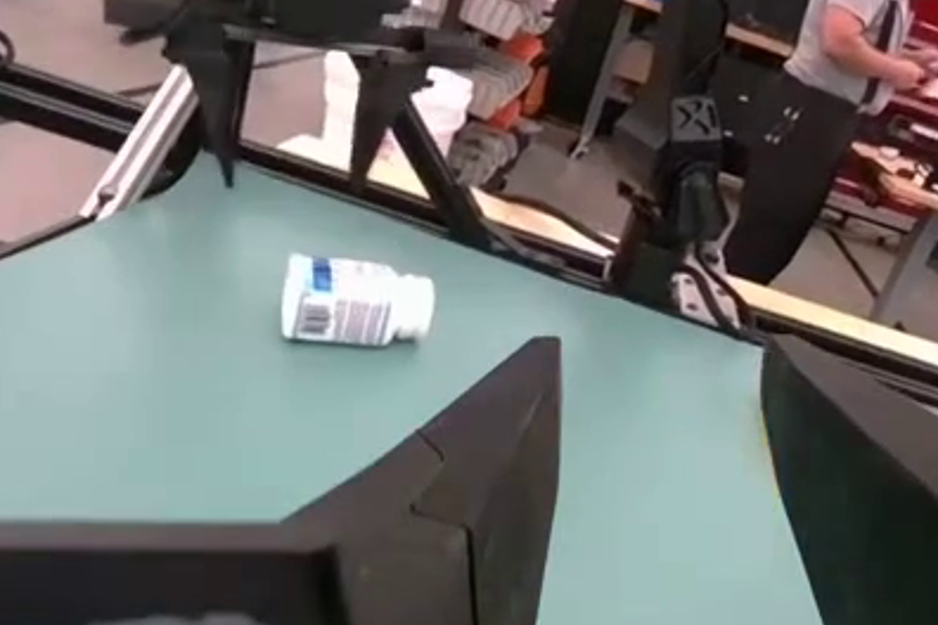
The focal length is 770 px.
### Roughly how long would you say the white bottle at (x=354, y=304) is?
Roughly 0.086 m at its longest.

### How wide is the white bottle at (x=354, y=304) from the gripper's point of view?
Looks like 0.053 m.

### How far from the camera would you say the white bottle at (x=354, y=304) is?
Close to 0.449 m.

